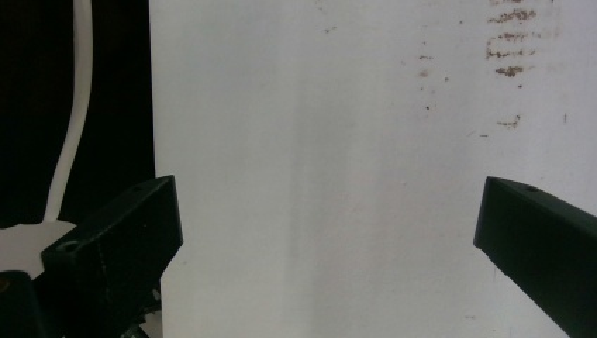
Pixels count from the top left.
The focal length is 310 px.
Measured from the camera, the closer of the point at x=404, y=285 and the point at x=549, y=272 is the point at x=549, y=272.
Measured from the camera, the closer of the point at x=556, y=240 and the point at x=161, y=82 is the point at x=556, y=240.
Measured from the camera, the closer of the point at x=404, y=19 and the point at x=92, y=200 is the point at x=404, y=19.
